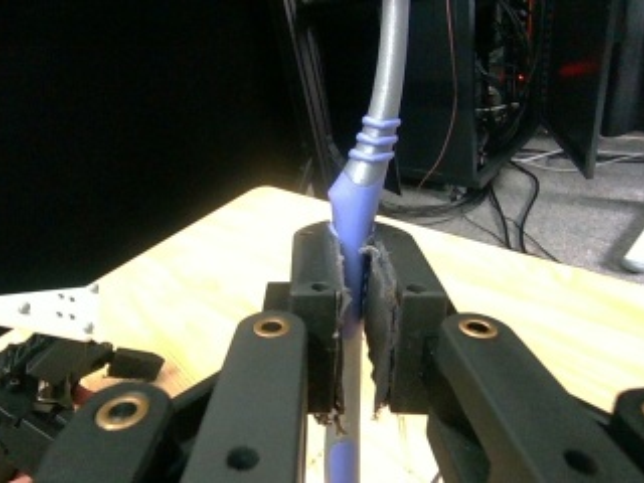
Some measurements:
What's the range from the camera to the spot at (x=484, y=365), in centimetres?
6.3 centimeters

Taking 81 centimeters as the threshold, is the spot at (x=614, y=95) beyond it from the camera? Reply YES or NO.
YES

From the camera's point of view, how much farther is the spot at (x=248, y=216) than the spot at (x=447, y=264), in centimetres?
17.5 centimeters

